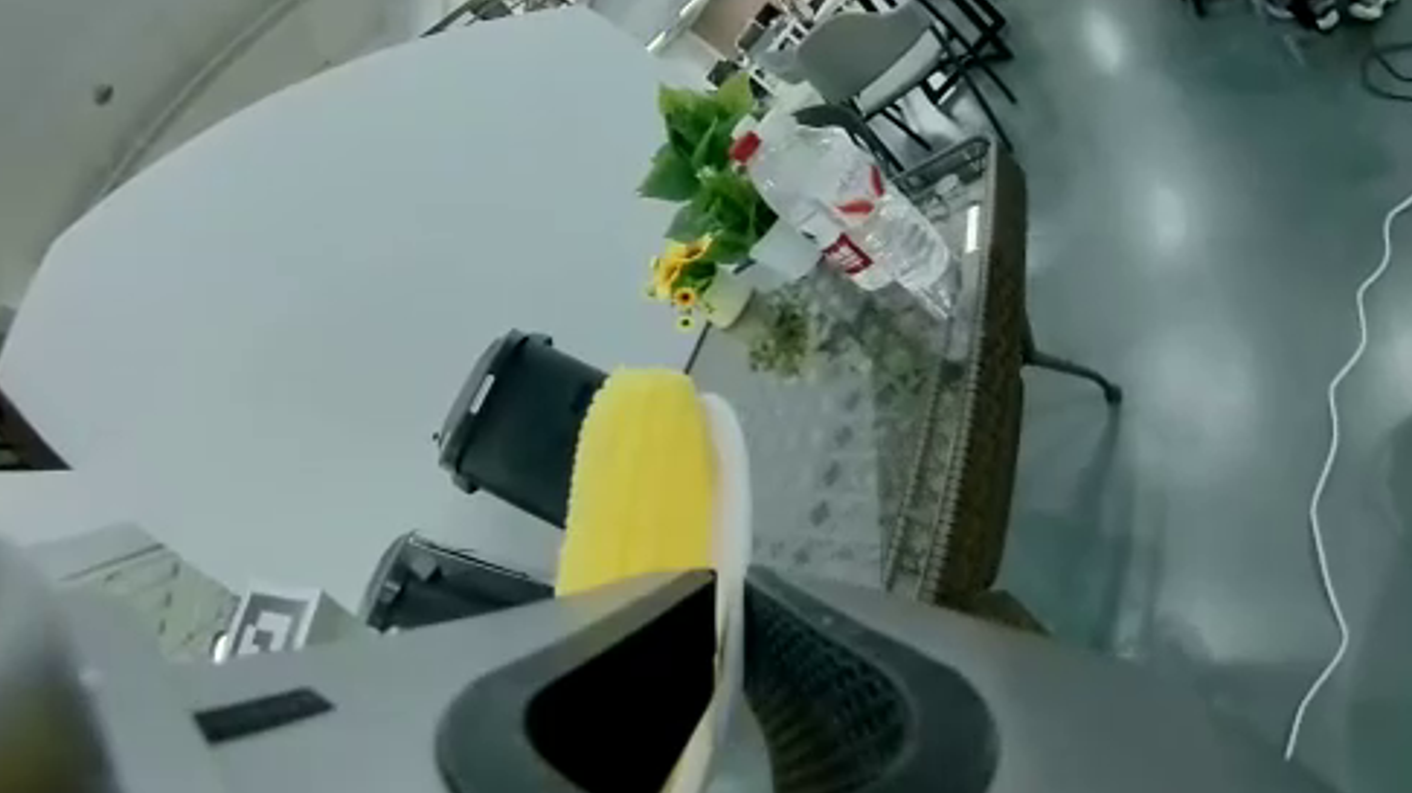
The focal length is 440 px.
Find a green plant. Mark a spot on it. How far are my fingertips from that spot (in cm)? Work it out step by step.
Where the fingertips would meet: pixel (712, 568), depth ≈ 10.7 cm
Green plant: pixel (692, 169), depth ≈ 52.9 cm
Forward = object depth - fingertip depth = 52.9 - 10.7 = 42.2 cm
Right of the fingertips ≈ -5.2 cm
Down from the fingertips ≈ -29.7 cm
Straight-line distance = √(forward² + right² + down²) = √(42.2² + (-5.2)² + (-29.7)²) = 51.9 cm
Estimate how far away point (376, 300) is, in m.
1.535
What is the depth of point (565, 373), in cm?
143.8
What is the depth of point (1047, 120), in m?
1.226
